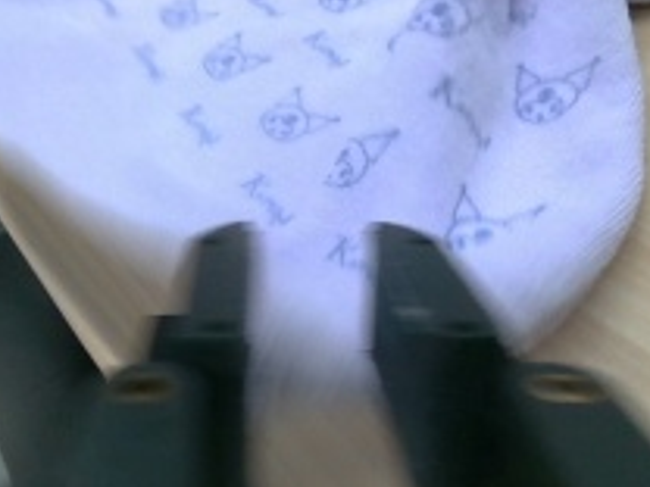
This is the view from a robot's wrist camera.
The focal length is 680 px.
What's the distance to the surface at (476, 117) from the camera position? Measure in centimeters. 22.9 cm
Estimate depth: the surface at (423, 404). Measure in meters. 0.086 m
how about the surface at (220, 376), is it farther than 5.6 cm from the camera yes
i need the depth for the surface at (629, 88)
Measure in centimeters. 22.2 cm
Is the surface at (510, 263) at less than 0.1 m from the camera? no
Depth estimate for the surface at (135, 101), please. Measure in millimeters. 265 mm
